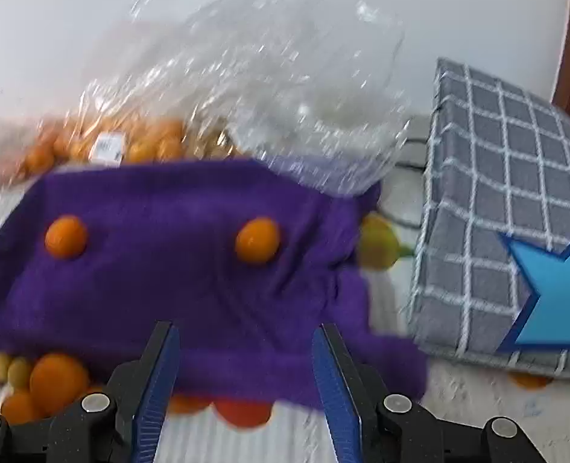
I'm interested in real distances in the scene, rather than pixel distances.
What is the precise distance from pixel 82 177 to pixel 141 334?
0.21 metres

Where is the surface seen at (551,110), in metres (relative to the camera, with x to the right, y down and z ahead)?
(0.316, -0.140, 0.336)

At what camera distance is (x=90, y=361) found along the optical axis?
0.20m

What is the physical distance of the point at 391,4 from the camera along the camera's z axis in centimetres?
38.5

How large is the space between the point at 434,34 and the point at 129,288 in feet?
1.51

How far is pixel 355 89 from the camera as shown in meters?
0.31

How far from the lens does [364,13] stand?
0.810ft

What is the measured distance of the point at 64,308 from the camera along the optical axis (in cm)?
26.1

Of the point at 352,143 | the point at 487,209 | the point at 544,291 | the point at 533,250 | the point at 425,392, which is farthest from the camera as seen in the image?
the point at 352,143

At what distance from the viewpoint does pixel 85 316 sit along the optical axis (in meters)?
0.26

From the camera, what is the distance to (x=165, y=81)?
0.41 metres

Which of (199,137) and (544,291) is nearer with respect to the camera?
(544,291)

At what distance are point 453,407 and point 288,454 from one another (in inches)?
4.18

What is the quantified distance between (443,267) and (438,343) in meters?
0.06

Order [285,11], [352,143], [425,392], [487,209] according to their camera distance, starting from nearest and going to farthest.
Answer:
[425,392] → [487,209] → [352,143] → [285,11]

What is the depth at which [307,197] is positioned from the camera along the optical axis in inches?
12.84

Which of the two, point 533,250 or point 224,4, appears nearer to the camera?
point 533,250

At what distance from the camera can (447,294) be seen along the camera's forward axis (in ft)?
0.78

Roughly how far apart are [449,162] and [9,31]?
591mm

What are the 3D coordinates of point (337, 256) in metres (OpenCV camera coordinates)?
(0.037, 0.017, 0.262)

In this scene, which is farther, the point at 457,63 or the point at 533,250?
the point at 457,63

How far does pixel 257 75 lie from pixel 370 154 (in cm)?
14.8

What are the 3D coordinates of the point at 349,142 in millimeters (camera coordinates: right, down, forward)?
(59, -80, 328)
